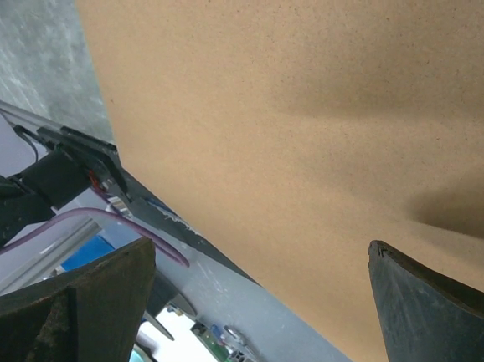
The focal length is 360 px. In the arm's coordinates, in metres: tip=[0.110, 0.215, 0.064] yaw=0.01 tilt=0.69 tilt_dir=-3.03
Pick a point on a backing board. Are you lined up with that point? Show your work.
Backing board: pixel (348, 125)
Where the gripper would land, going straight down: (329, 173)
Offset right in the picture ≈ 0.004 m
Offset up in the picture ≈ 0.031 m
Picture right, in the arm's axes = (cos(yaw), sin(yaw)) = (cos(0.01), sin(0.01)) = (1.000, 0.010)
Picture up, in the arm's axes = (-sin(yaw), cos(yaw)) = (-0.010, 1.000)
Move = offset right · picture right + offset up · picture up = 0.004 · (1.000, 0.010) + 0.031 · (-0.010, 1.000) = (0.004, 0.031) m
Target = tip + move = (0.110, 0.215) + (0.004, 0.031) = (0.114, 0.246) m
Length of the move = √(0.004² + 0.031²) = 0.031 m
Lined up (within 0.02 m)? 0.031 ≥ 0.02, so no
